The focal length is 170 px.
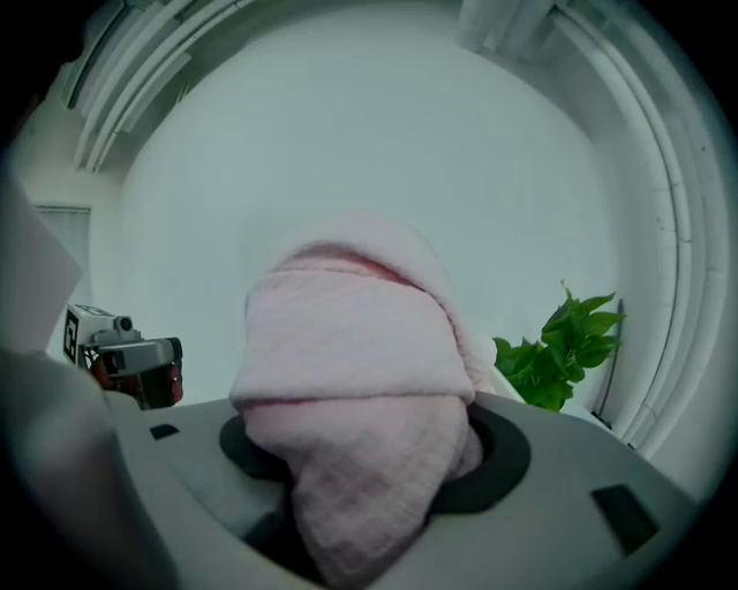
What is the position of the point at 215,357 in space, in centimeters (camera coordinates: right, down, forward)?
(-64.2, 26.3, 54.9)

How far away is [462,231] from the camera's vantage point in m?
0.44

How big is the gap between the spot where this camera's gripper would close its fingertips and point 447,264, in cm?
43.6

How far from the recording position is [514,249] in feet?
1.41

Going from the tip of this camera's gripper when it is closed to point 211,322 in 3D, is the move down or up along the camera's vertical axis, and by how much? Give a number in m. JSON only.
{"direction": "down", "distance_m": 0.054}

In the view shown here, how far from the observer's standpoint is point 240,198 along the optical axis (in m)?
0.45

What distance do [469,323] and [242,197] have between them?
2.692ft

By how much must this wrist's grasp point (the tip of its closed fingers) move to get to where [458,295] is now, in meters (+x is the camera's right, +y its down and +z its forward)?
(0.256, -0.048, 0.364)

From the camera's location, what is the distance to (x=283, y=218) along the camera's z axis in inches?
17.73

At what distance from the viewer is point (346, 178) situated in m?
0.43

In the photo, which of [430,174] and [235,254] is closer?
[430,174]

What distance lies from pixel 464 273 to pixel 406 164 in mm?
349

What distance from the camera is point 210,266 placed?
49.2cm

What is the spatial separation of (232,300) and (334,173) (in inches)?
20.39

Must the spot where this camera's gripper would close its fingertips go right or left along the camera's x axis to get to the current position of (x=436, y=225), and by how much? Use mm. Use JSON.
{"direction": "right", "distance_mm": 184}

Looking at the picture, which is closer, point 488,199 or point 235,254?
point 488,199

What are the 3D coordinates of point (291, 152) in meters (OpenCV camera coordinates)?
(-0.245, -0.432, 0.418)

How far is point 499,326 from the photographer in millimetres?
475

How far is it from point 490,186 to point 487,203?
0.06m

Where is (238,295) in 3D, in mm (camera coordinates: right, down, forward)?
(-437, 6, 491)

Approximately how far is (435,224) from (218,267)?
715 millimetres

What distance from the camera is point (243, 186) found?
1.446 ft

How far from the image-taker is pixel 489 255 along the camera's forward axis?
0.44 meters

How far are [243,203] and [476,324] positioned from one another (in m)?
0.83
